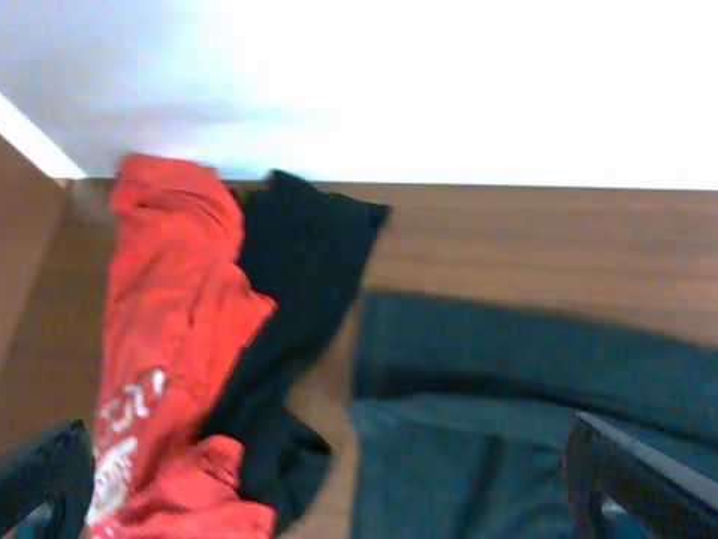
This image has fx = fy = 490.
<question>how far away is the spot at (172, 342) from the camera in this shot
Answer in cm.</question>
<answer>I'd say 53.1 cm.</answer>
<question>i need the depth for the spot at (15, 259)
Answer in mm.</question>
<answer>595 mm or so.</answer>
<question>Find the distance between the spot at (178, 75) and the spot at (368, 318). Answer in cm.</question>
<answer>Approximately 32.9 cm.</answer>
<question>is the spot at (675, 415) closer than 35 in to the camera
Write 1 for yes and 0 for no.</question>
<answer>1</answer>
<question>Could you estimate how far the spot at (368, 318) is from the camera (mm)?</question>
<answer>559 mm or so.</answer>
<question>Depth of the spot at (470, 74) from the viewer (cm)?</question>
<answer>Estimated at 45.6 cm.</answer>
